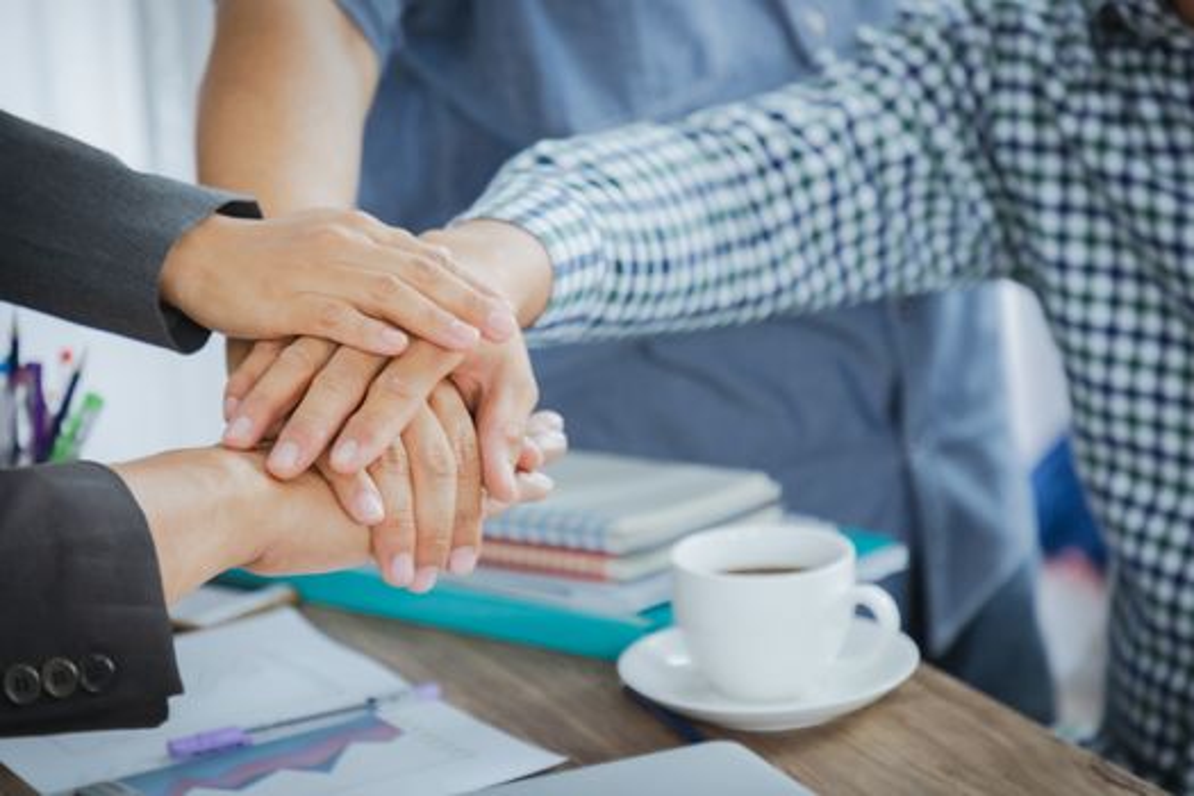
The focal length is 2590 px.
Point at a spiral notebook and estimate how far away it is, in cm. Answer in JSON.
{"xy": [633, 503], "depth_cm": 141.1}
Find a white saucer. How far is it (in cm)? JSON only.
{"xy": [808, 710], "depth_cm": 122.7}
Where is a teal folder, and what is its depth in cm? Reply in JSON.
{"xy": [519, 610], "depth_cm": 137.0}
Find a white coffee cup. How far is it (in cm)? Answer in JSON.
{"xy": [772, 606], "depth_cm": 123.1}
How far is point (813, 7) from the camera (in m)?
1.694
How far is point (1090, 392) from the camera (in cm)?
159.6
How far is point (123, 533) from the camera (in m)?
1.173
